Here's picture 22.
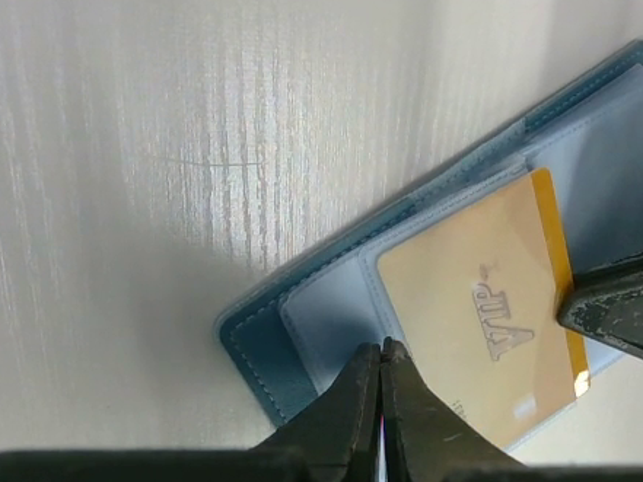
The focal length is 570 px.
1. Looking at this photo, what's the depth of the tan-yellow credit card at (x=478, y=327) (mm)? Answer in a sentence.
In this image, the depth of the tan-yellow credit card at (x=478, y=327) is roughly 159mm.
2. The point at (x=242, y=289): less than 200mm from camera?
Yes.
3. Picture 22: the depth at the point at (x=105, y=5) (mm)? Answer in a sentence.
The range from the camera to the point at (x=105, y=5) is 105mm.
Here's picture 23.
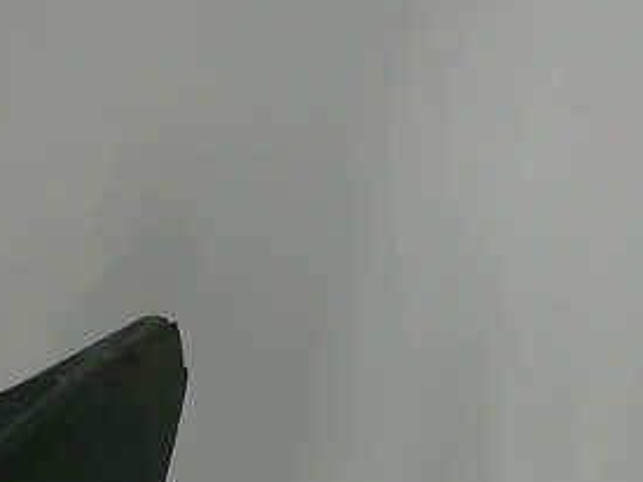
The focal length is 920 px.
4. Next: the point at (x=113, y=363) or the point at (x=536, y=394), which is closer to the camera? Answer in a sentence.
Looking at the point at (x=113, y=363) and the point at (x=536, y=394), the camera sits closer to the point at (x=113, y=363).
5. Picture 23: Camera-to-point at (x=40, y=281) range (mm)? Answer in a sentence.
The distance between the lens and the point at (x=40, y=281) is 379mm.
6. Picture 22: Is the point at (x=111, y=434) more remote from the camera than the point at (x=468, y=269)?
No.
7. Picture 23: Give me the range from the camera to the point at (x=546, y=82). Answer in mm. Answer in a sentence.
The distance between the lens and the point at (x=546, y=82) is 427mm.
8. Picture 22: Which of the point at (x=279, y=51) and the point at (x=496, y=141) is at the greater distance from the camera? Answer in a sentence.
Comparing the point at (x=279, y=51) with the point at (x=496, y=141), the object at greater depth is the point at (x=496, y=141).
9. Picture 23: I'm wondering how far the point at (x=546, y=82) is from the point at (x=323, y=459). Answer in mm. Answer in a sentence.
The vector from the point at (x=323, y=459) to the point at (x=546, y=82) has a length of 204mm.
